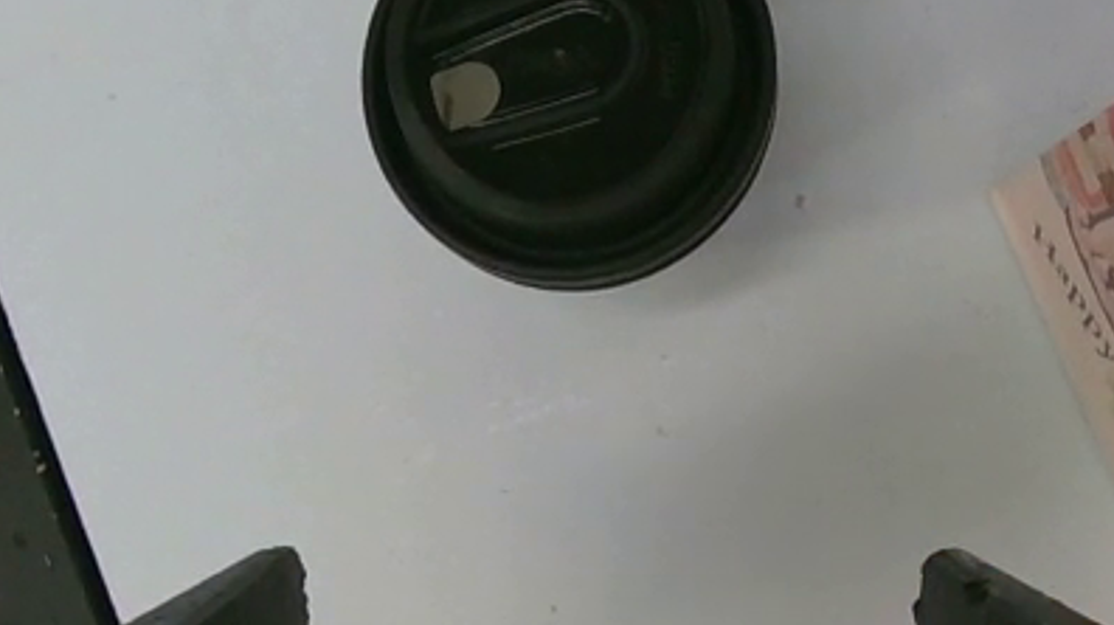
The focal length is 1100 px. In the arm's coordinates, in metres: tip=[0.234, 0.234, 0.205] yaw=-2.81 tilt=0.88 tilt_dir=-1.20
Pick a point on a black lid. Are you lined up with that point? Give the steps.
Black lid: pixel (569, 43)
Going straight down, the gripper lands at: (653, 495)
Offset right in the picture ≈ -0.012 m
Offset up in the picture ≈ 0.098 m
Picture right, in the arm's axes = (cos(yaw), sin(yaw)) = (cos(-2.81), sin(-2.81)) = (-0.946, -0.326)
Picture up, in the arm's axes = (-sin(yaw), cos(yaw)) = (0.326, -0.946)
Move = offset right * picture right + offset up * picture up = -0.012 * (-0.946, -0.326) + 0.098 * (0.326, -0.946) = (0.043, -0.089) m
Goal = tip + move = (0.234, 0.234) + (0.043, -0.089) = (0.277, 0.145) m
Length of the move = sqrt(0.043^2 + (-0.089)^2) = 0.099 m
Lined up (within 0.02 m)? 0.099 >= 0.02, so no
